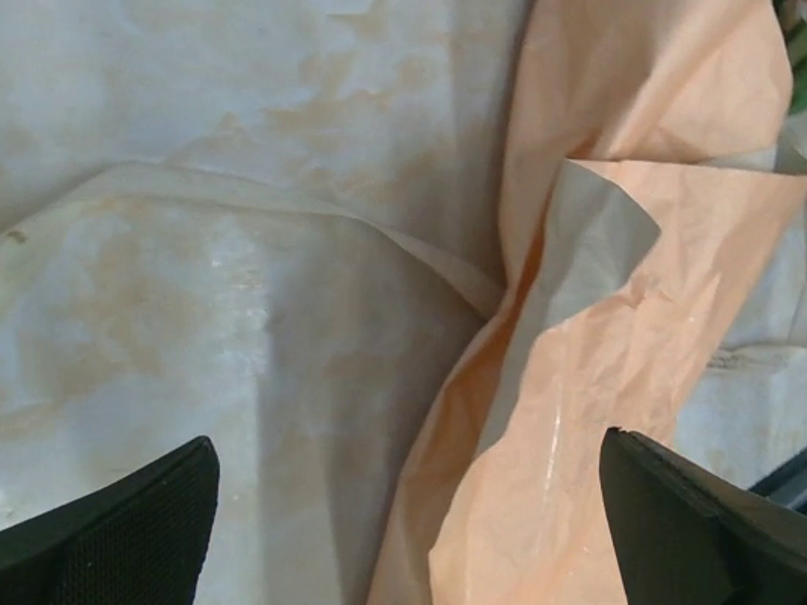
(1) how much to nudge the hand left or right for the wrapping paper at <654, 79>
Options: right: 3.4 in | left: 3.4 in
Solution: right: 3.4 in
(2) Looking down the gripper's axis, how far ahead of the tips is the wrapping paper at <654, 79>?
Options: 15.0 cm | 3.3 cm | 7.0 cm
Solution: 15.0 cm
